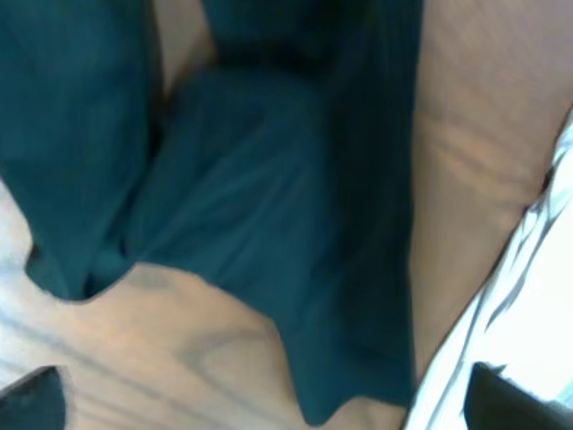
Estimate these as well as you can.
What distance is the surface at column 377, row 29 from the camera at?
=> Approximately 30.7 centimetres
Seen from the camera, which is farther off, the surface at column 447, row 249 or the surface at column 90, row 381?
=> The surface at column 447, row 249
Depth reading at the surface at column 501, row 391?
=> Approximately 8.2 centimetres
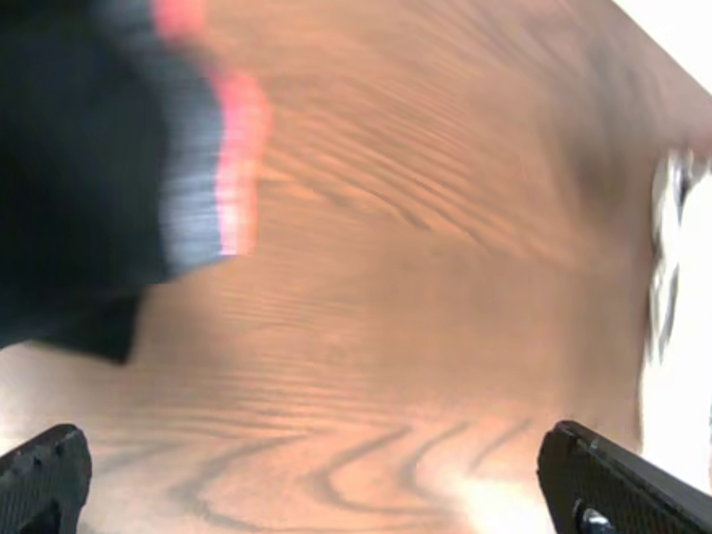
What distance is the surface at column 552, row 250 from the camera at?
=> Approximately 62.7 centimetres
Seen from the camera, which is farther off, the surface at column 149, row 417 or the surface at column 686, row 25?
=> The surface at column 686, row 25
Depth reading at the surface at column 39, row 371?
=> Approximately 28.8 centimetres
